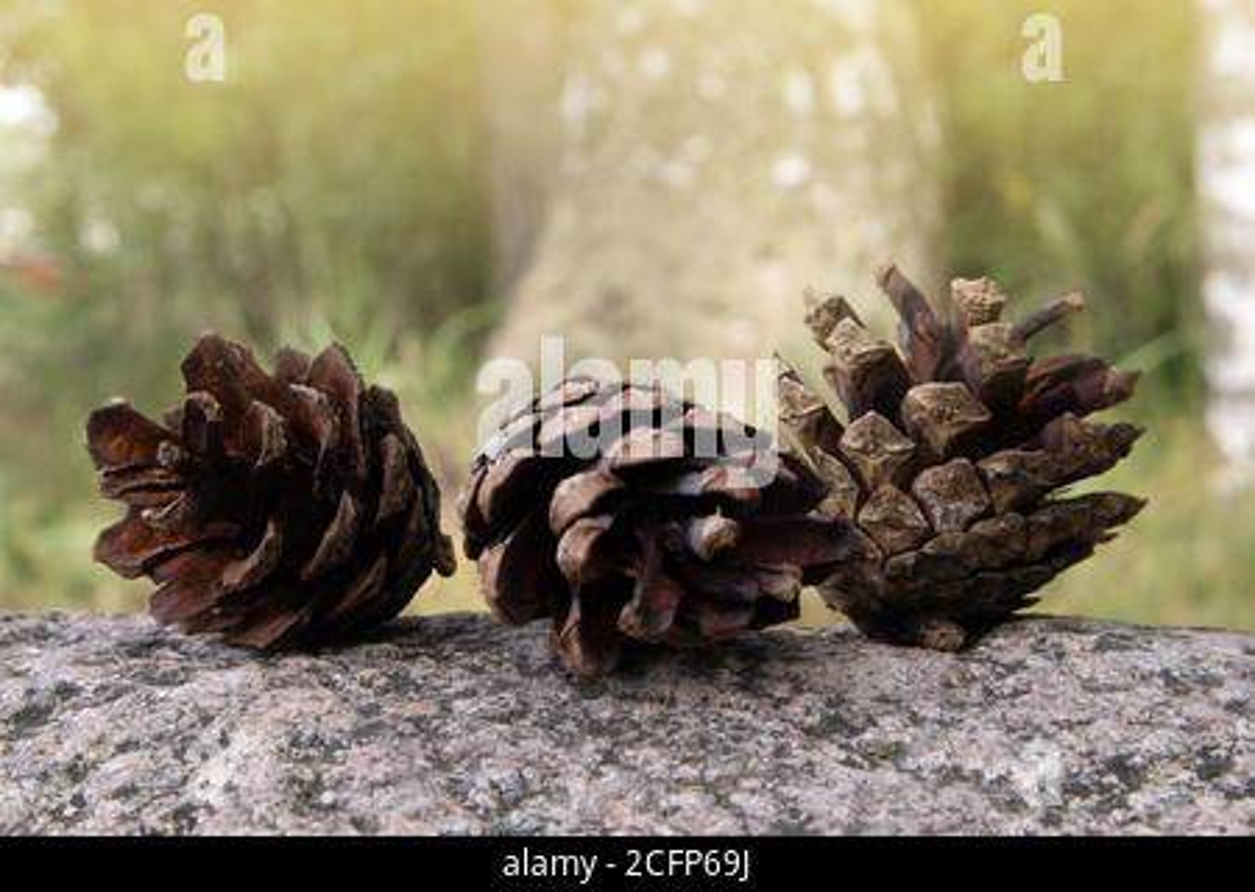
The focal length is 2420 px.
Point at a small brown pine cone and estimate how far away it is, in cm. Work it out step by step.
Pixel: (640, 522)
Opposite edges: (461, 503), (846, 547)
Size in the image = sqrt((846 - 461)^2 + (547 - 503)^2) = 388 px
Real size ≈ 4.4 cm
Distance from the camera = focal length * real size / size in the image = 2420 * 4.4 / 388 = 27.4 cm
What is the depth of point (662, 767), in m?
0.26
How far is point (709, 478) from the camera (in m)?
0.27
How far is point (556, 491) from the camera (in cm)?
27.3
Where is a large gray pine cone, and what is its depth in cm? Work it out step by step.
Pixel: (955, 461)
Opposite edges: (955, 282), (969, 639)
Size in the image = sqrt((969 - 955)^2 + (639 - 282)^2) = 357 px
Real size ≈ 4.4 cm
Distance from the camera = focal length * real size / size in the image = 2420 * 4.4 / 357 = 29.8 cm
